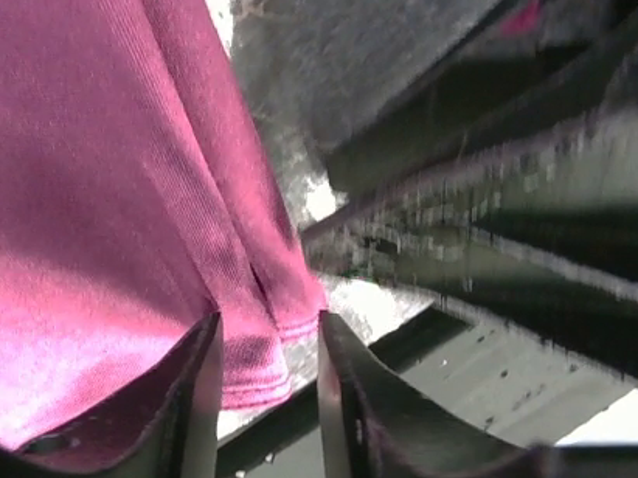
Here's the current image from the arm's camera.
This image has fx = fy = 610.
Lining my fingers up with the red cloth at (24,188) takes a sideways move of 5.0 cm to the left.
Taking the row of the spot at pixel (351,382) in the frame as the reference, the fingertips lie above it.
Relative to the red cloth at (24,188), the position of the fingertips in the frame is lower.
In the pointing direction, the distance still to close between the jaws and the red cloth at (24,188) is 0.9 cm.
